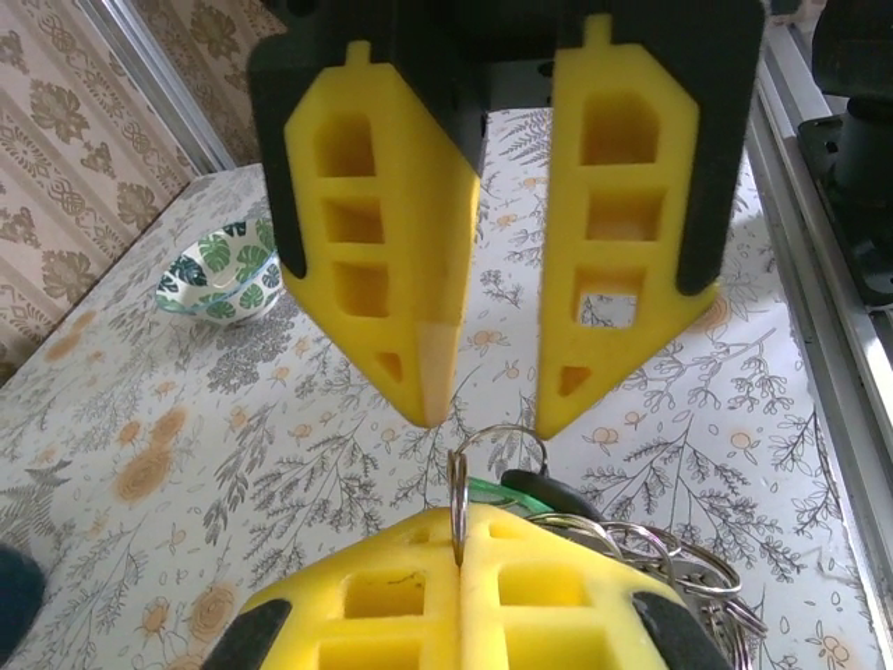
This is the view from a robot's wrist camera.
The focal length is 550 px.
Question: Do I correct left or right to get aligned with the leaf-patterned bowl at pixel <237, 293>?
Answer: left

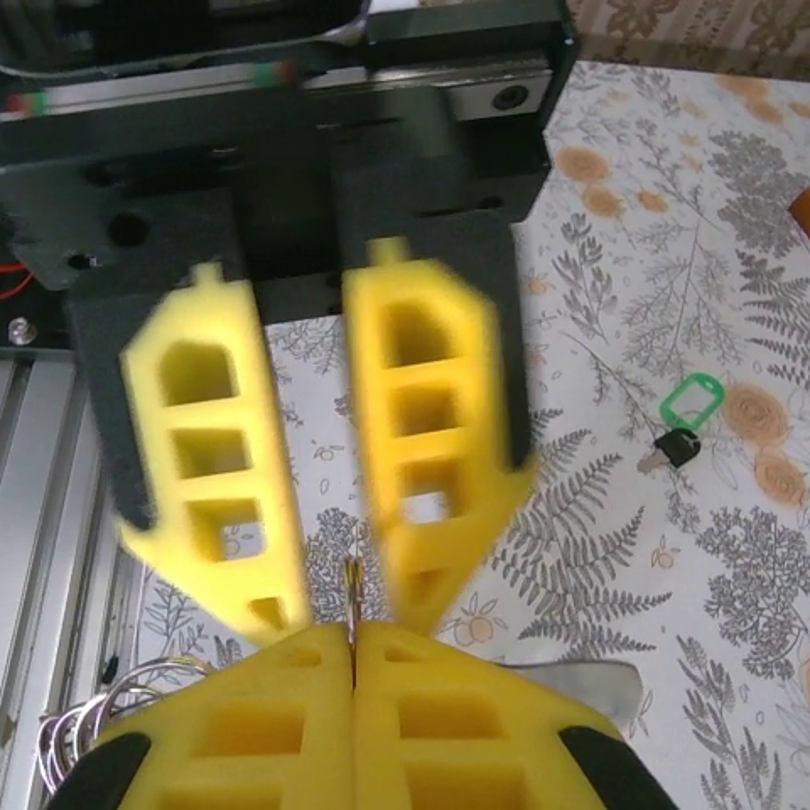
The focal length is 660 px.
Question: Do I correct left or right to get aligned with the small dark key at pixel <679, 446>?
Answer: right

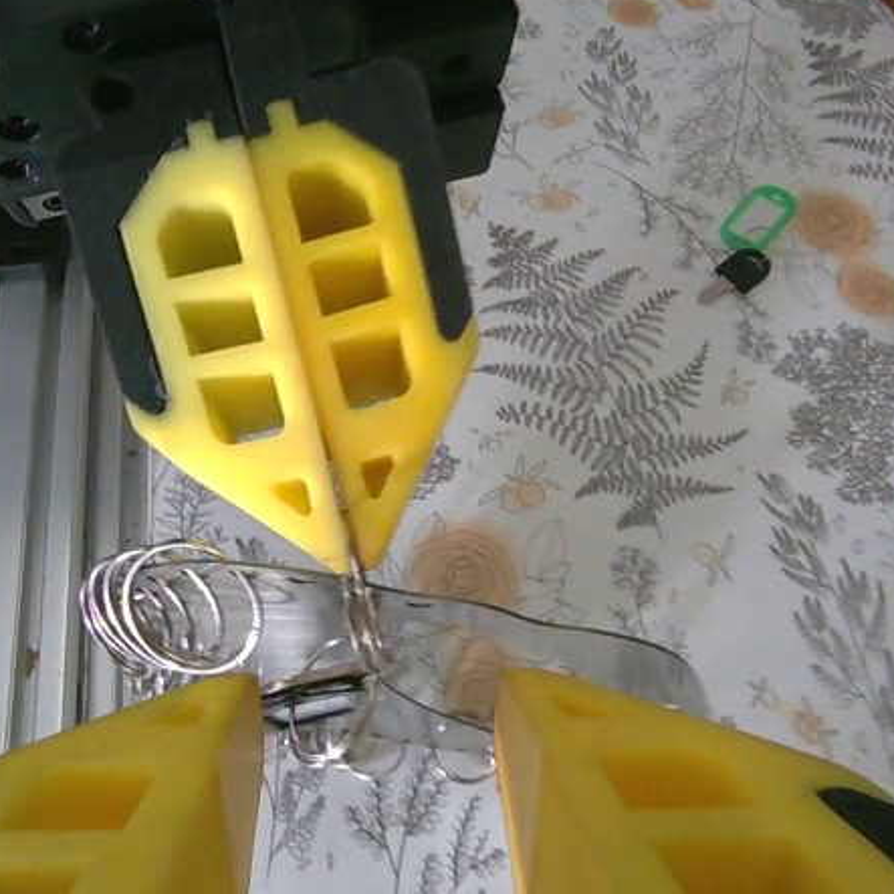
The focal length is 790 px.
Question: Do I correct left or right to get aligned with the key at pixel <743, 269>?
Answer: right

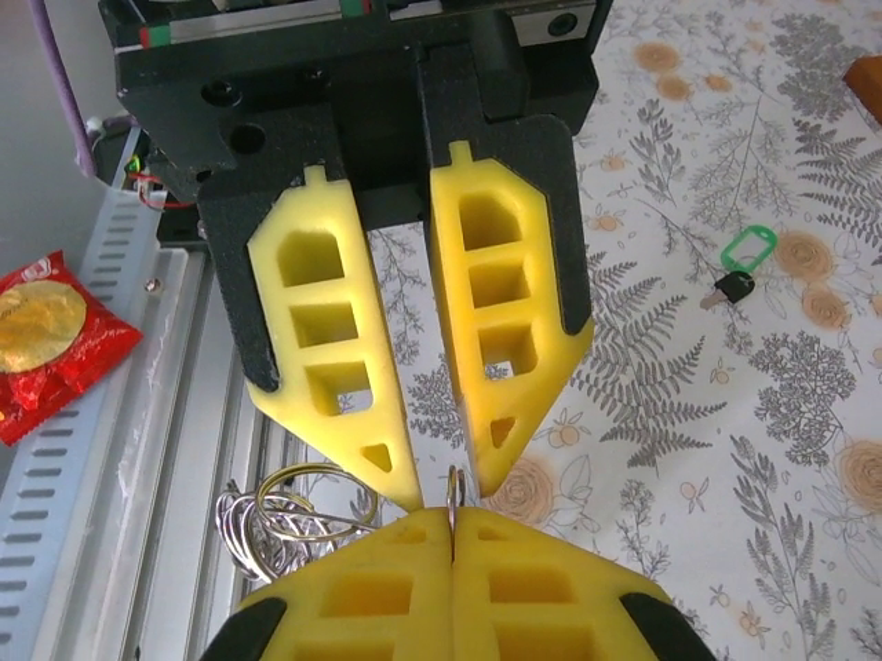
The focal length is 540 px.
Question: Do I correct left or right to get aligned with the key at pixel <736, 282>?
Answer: right

